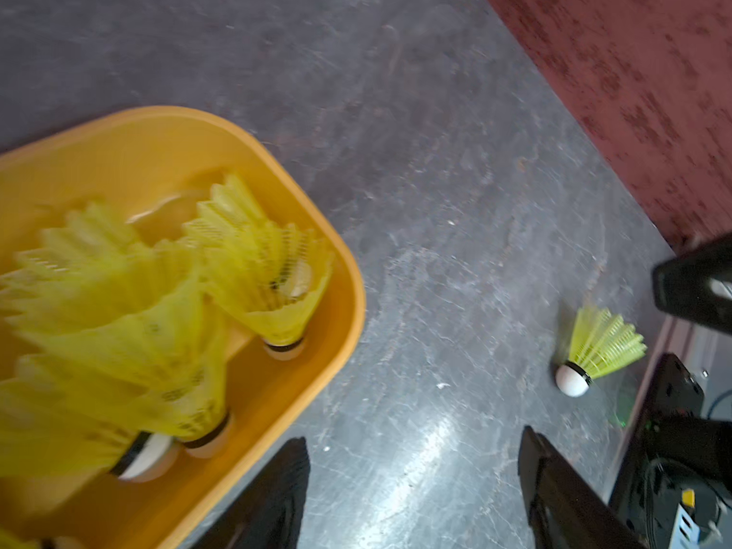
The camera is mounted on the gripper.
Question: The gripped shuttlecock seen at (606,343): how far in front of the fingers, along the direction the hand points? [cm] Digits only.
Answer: 17.3

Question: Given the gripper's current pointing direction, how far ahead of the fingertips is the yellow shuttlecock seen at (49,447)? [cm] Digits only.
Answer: 3.2

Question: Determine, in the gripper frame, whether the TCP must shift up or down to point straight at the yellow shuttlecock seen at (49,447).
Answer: down

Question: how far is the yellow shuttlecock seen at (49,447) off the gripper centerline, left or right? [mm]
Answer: 162 left

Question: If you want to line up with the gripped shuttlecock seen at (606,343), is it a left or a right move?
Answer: right

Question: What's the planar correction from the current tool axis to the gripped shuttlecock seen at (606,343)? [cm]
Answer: 17.6 right; 10.3 down

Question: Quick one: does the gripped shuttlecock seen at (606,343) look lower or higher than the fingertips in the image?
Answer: higher

